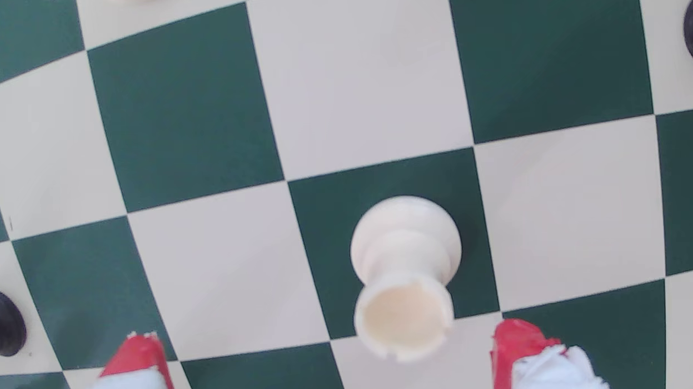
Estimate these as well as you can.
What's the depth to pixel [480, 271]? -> approximately 14.0 cm
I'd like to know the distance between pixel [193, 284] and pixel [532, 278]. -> approximately 7.3 cm
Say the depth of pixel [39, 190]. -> approximately 14.4 cm
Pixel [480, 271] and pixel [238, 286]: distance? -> approximately 5.2 cm
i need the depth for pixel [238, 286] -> approximately 14.6 cm
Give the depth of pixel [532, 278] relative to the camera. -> approximately 13.9 cm
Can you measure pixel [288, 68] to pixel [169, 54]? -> approximately 2.5 cm
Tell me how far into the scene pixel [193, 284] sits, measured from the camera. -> approximately 14.7 cm
